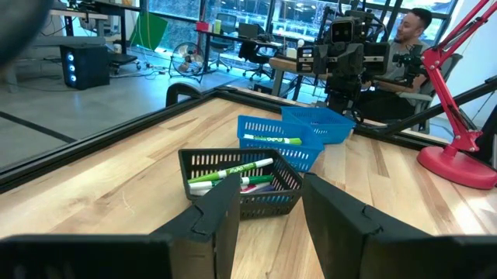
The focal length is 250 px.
Prompt: What's the horizontal offset of the blue tray located at x=300, y=155 from the tool tip in this view, in inches?
Response: 3.0 in right.

Prompt: how far away is the blue tray located at x=300, y=155 from the camera in this shot
[inches]
Response: 17.2 in.

